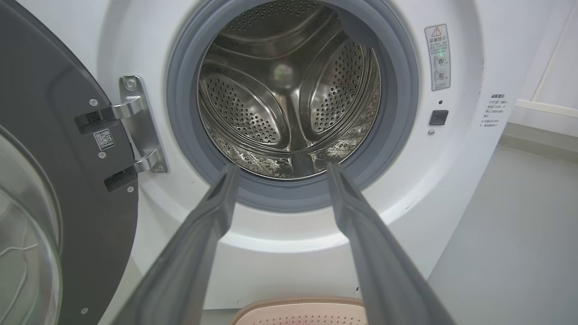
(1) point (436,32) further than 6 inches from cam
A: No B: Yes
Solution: B
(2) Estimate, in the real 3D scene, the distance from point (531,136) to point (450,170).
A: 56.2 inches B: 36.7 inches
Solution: A
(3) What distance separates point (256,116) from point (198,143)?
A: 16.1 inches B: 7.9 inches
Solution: A
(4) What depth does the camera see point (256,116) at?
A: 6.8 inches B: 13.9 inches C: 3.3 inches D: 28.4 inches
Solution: D
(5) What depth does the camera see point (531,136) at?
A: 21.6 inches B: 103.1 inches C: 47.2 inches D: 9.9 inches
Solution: C
